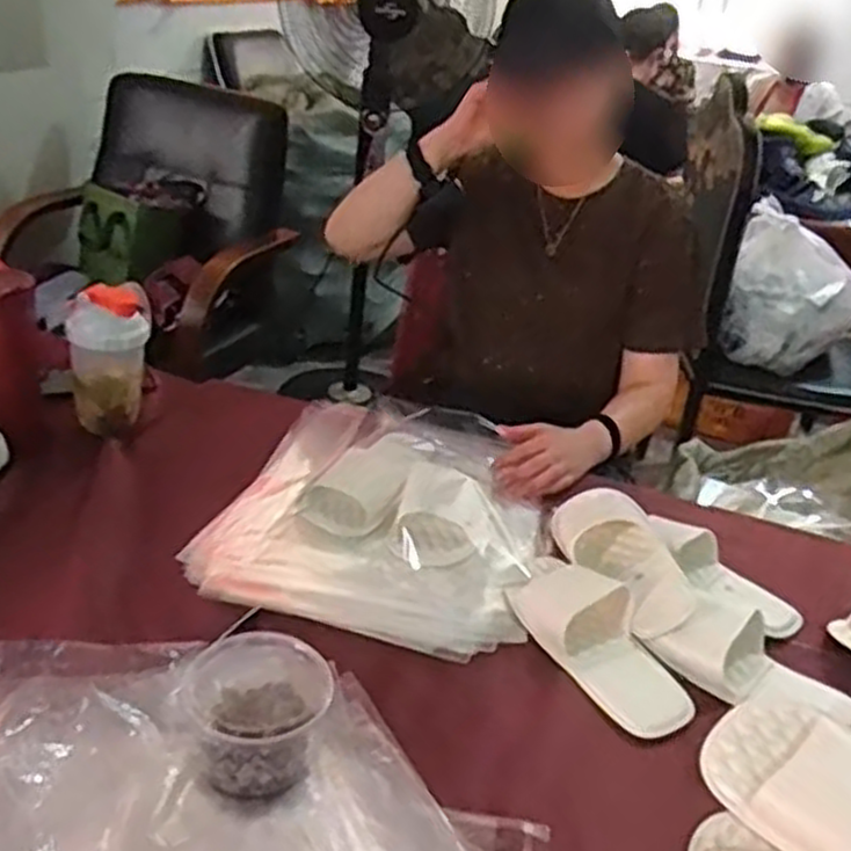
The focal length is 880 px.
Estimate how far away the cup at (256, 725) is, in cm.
71.5
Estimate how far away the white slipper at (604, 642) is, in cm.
87.7
